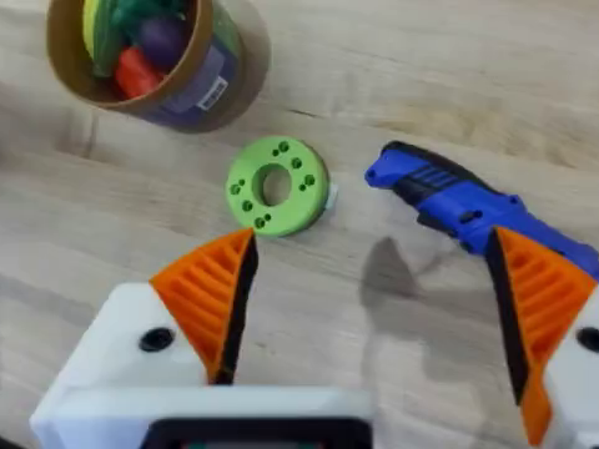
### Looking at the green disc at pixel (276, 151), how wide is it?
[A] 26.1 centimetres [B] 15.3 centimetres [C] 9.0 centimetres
[C]

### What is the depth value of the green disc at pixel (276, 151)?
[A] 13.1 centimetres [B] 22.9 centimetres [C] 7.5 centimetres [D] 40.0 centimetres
[D]

